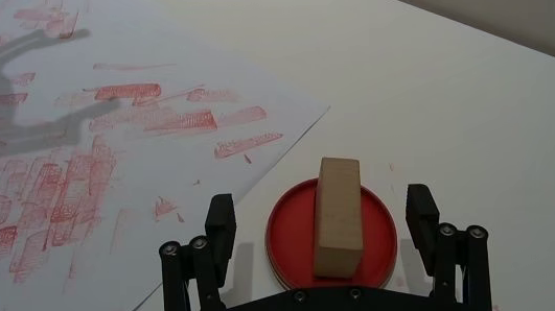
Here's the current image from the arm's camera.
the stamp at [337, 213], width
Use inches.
0.8 in
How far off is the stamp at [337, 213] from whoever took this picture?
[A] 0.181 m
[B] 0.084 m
A
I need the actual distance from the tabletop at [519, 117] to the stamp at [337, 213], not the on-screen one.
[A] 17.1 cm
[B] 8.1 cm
A
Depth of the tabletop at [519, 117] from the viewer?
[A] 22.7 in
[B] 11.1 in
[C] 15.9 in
B
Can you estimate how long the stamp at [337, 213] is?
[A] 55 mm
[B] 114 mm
A
